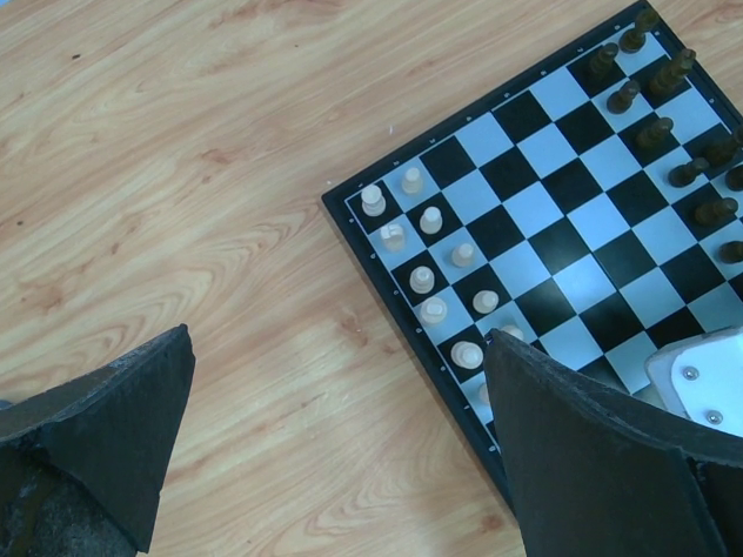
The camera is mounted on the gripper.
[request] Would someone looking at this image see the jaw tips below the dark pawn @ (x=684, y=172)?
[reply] Yep.
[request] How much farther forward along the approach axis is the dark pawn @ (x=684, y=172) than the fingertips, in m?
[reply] About 0.191m.
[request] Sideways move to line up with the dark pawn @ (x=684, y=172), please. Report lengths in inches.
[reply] 9.1in to the right.
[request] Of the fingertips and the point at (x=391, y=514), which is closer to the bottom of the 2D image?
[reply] The point at (x=391, y=514).
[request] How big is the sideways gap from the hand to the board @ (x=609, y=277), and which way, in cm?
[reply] 18.7cm to the right.
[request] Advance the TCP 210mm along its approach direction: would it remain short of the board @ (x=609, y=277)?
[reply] Nope.
